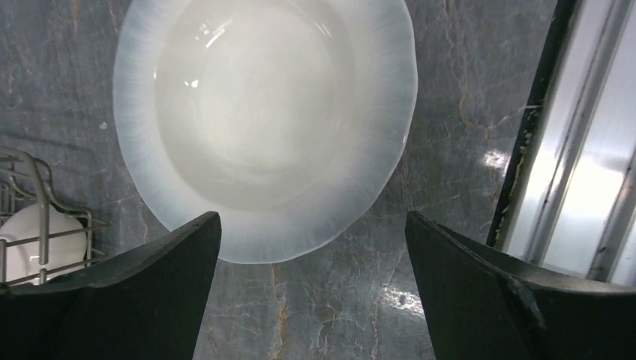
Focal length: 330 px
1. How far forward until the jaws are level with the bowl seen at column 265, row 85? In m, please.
0.106 m
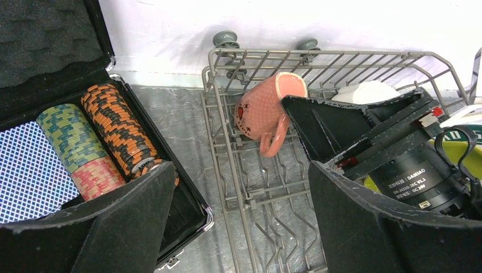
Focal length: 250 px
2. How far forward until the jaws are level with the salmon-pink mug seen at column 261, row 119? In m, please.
0.119 m
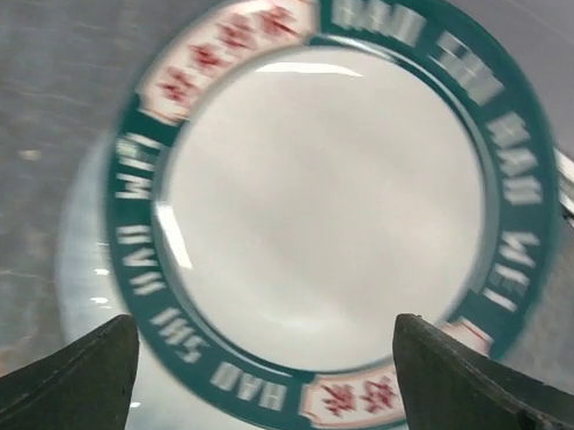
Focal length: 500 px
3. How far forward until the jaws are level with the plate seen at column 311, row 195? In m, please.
0.095 m
